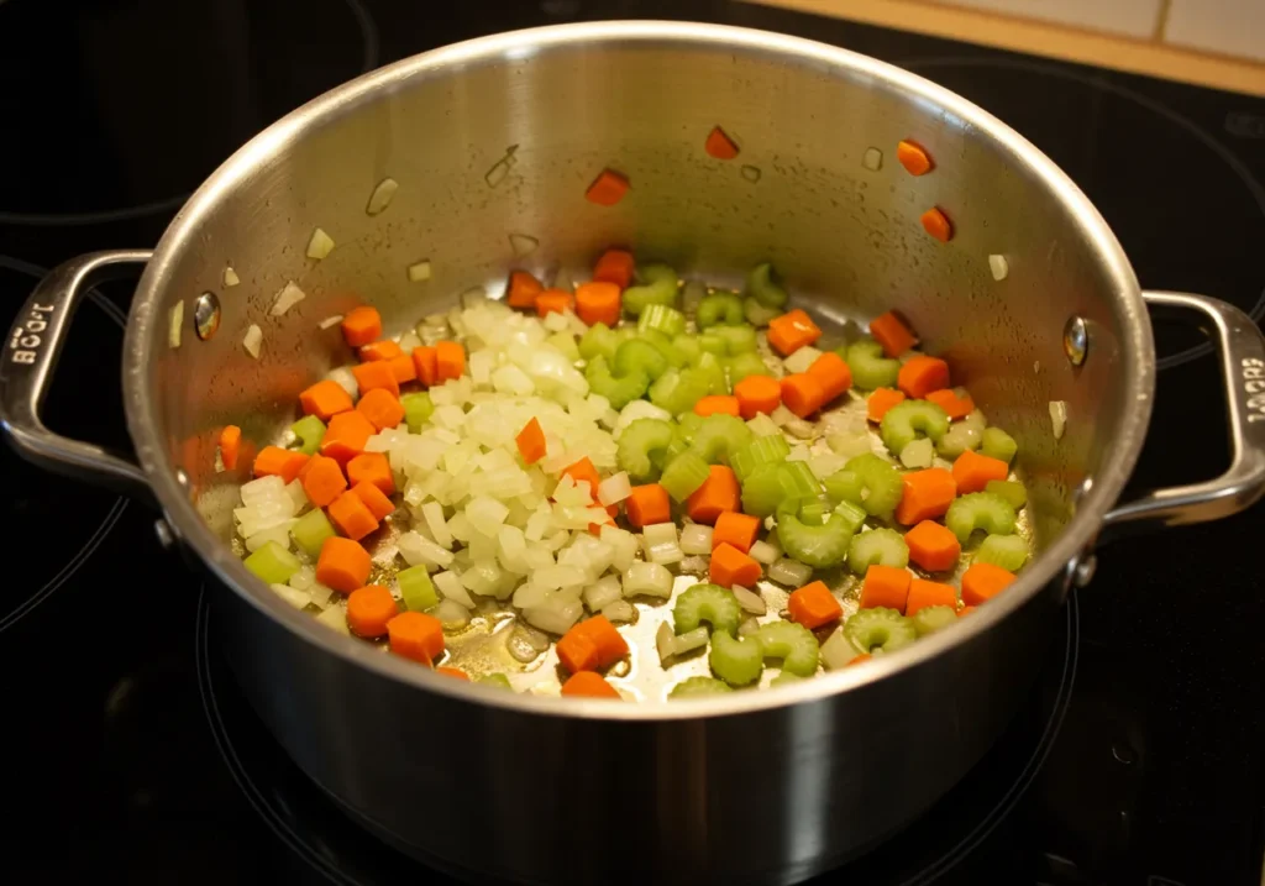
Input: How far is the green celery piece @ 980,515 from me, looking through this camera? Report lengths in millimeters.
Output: 572 mm, roughly.
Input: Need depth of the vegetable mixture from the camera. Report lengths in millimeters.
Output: Approximately 576 mm.
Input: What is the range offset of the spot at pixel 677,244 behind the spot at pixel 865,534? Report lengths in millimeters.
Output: Approximately 86 mm.
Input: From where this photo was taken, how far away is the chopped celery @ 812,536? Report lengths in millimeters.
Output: Close to 557 mm.
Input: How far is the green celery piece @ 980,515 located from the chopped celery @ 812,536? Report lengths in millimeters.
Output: Just about 51 mm.
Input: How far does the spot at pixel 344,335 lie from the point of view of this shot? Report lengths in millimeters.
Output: 625 mm, roughly.
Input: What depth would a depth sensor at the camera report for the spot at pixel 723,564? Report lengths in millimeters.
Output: About 557 mm from the camera.
